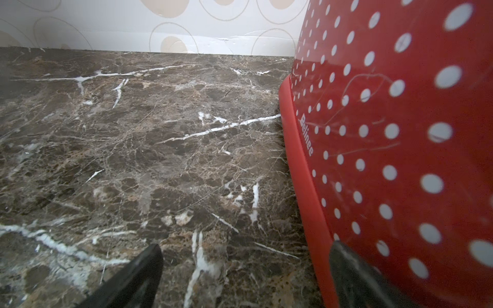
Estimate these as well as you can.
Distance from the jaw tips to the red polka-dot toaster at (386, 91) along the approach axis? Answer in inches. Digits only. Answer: 0.8
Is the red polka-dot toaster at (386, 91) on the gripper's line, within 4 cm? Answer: no
